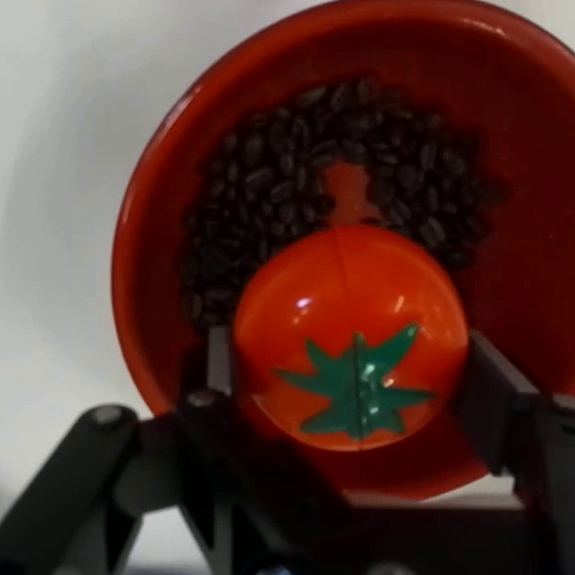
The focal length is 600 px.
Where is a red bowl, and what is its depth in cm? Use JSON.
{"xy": [474, 62], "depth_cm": 17.5}
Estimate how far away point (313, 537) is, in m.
0.08
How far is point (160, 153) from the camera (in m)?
0.16
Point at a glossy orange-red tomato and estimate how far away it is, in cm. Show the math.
Pixel: (349, 329)
Opposite edges: (336, 227), (366, 448)
Apparent size = √((366 - 336)² + (448 - 227)²) = 223 px
True size ≈ 5.7 cm
Depth = focal length × true size / apparent size = 600 × 5.7 / 223 = 15.3 cm
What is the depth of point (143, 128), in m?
0.21
